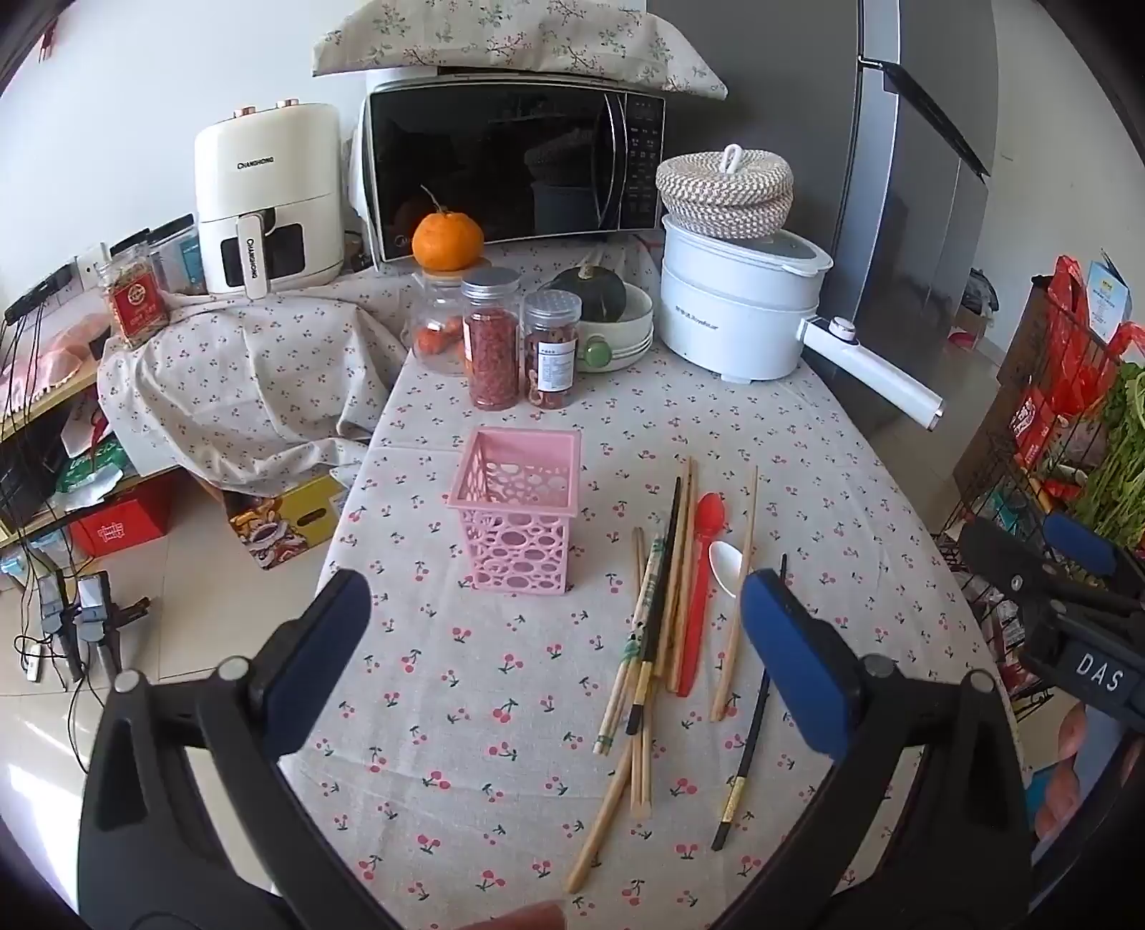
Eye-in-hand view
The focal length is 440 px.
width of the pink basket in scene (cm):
7.3
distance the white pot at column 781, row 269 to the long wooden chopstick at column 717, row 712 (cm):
43.9
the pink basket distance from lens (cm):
33.7
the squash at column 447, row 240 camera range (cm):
43.8
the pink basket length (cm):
12.1
